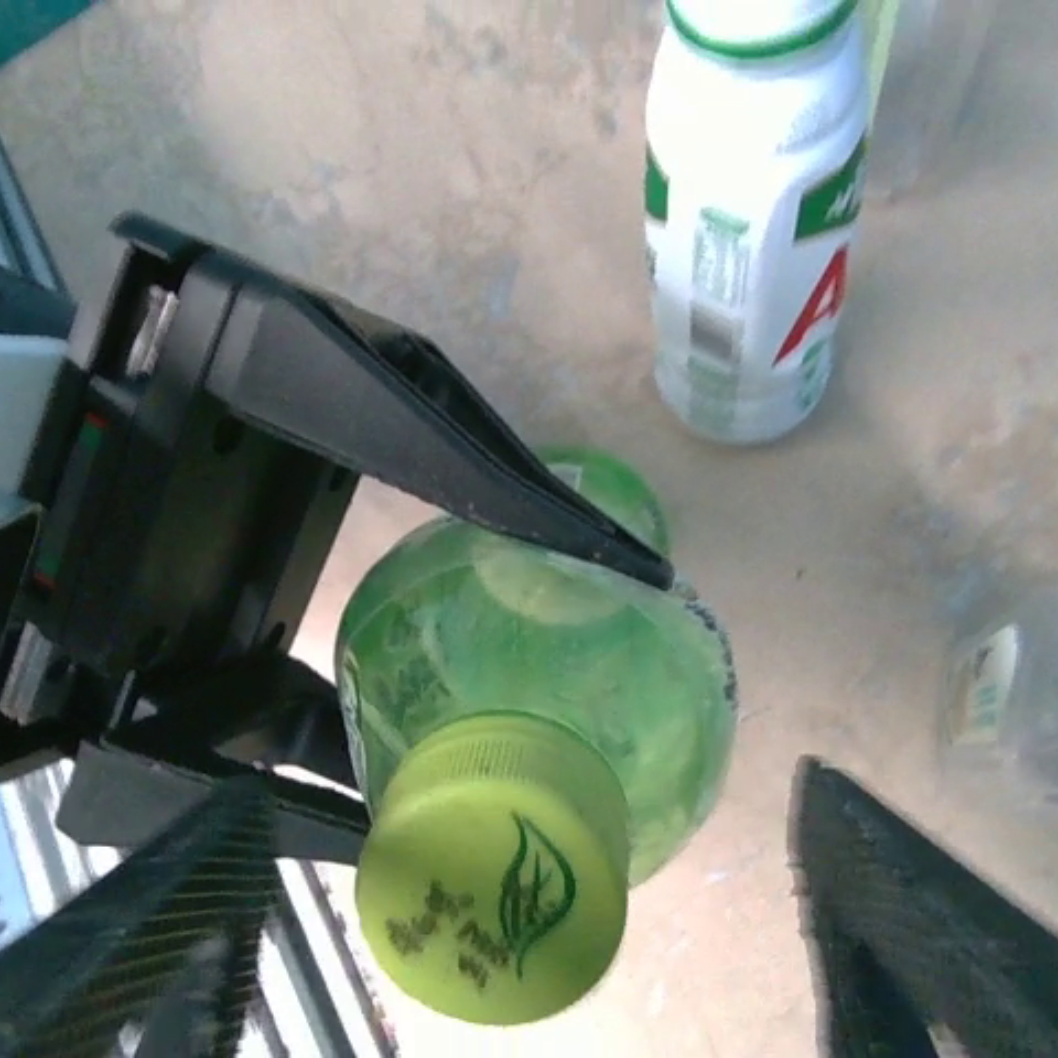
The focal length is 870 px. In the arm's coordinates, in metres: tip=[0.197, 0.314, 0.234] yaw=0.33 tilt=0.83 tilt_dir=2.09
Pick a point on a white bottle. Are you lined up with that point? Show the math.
White bottle: at (757, 93)
Where the gripper would land if it went straight down: (533, 818)
Offset right in the picture ≈ 0.039 m
Offset up in the picture ≈ 0.146 m
Picture right, in the arm's axes = (cos(yaw), sin(yaw)) = (cos(0.33), sin(0.33)) = (0.946, 0.324)
Picture up, in the arm's axes = (-sin(yaw), cos(yaw)) = (-0.324, 0.946)
Move = offset right × picture right + offset up × picture up = 0.039 × (0.946, 0.324) + 0.146 × (-0.324, 0.946) = (-0.010, 0.151) m
Target = tip + move = (0.197, 0.314) + (-0.010, 0.151) = (0.187, 0.465) m
Distance to move = √((-0.010)² + 0.151²) = 0.151 m
Lined up (within 0.02 m)? 0.151 ≥ 0.02, so no
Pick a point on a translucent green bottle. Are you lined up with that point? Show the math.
Translucent green bottle: at (472, 666)
Where the gripper would land if it went straight down: (533, 818)
Offset right in the picture ≈ -0.014 m
Offset up in the picture ≈ 0.022 m
Picture right, in the arm's axes = (cos(yaw), sin(yaw)) = (cos(0.33), sin(0.33)) = (0.946, 0.324)
Picture up, in the arm's axes = (-sin(yaw), cos(yaw)) = (-0.324, 0.946)
Move = offset right × picture right + offset up × picture up = -0.014 × (0.946, 0.324) + 0.022 × (-0.324, 0.946) = (-0.020, 0.016) m
Target = tip + move = (0.197, 0.314) + (-0.020, 0.016) = (0.177, 0.330) m
Distance to move = √((-0.020)² + 0.016²) = 0.026 m
Lined up (within 0.02 m)? 0.026 ≥ 0.02, so no
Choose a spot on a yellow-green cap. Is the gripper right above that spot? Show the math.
Yellow-green cap: at (492, 869)
Where the gripper would land if it went straight down: (533, 818)
Offset right in the picture ≈ -0.003 m
Offset up in the picture ≈ -0.004 m
Picture right, in the arm's axes = (cos(yaw), sin(yaw)) = (cos(0.33), sin(0.33)) = (0.946, 0.324)
Picture up, in the arm's axes = (-sin(yaw), cos(yaw)) = (-0.324, 0.946)
Move = offset right × picture right + offset up × picture up = -0.003 × (0.946, 0.324) + (-0.004) × (-0.324, 0.946) = (-0.002, -0.005) m
Target = tip + move = (0.197, 0.314) + (-0.002, -0.005) = (0.195, 0.309) m
Distance to move = √((-0.002)² + (-0.005)²) = 0.005 m
Lined up (within 0.02 m)? 0.005 < 0.02, so yes
